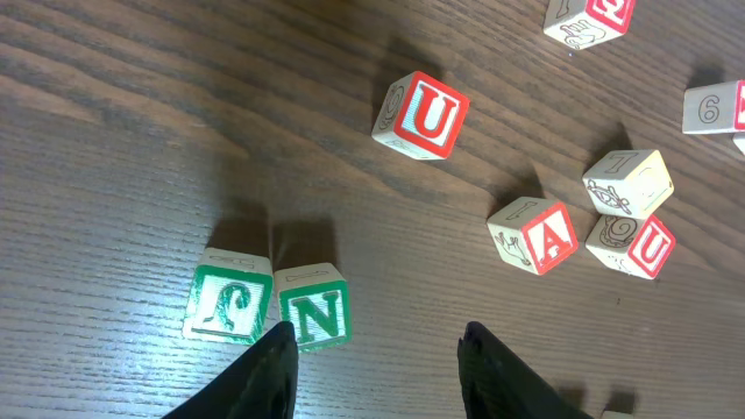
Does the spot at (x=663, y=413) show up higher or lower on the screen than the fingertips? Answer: Lower.
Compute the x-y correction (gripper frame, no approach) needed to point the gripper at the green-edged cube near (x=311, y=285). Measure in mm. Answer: 26 millimeters left, 27 millimeters down.
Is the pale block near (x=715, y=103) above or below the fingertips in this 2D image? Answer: Above.
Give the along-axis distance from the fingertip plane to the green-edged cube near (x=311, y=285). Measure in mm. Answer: Roughly 59 millimeters.
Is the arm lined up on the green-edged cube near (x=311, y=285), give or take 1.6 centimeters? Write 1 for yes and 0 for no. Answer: 0
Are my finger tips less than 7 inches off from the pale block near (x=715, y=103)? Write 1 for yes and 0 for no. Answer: 0
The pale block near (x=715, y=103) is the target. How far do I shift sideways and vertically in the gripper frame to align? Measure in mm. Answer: 219 millimeters right, 28 millimeters up.
